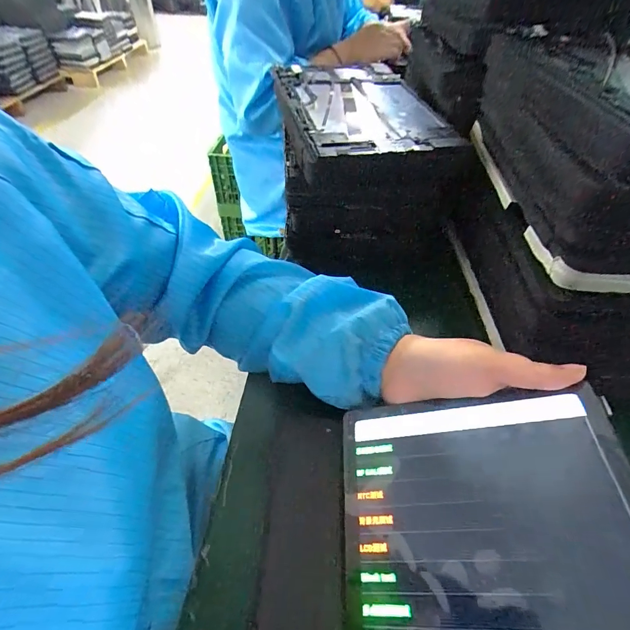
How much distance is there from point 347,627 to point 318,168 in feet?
1.062

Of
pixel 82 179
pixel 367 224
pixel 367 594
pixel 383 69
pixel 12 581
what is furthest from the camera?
pixel 383 69

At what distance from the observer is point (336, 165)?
0.326 m

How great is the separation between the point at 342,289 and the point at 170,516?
0.197 metres

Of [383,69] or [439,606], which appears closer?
[439,606]

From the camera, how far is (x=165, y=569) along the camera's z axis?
0.238m

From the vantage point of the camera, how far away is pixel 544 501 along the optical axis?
0.192m

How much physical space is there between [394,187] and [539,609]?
0.313m

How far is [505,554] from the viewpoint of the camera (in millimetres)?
184

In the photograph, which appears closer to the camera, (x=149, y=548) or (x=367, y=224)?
(x=149, y=548)

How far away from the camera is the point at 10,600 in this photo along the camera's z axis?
0.488 feet

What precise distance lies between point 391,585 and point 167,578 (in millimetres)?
145

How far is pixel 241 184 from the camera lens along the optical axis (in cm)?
92.5

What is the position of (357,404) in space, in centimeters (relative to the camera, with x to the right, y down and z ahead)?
(3.1, 6.6, 27.1)

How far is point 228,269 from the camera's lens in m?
0.299

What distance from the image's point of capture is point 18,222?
16.8 cm

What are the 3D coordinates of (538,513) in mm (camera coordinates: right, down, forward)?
(115, 102, 190)

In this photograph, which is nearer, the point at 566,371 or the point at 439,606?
the point at 439,606

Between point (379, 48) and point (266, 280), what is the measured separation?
0.658m

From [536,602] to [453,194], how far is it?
31.2 centimetres

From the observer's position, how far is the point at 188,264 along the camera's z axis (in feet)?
0.923

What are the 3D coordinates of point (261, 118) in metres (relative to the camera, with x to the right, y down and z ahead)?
(-0.109, -0.400, 0.752)

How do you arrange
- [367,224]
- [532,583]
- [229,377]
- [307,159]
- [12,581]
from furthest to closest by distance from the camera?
[229,377], [367,224], [307,159], [532,583], [12,581]
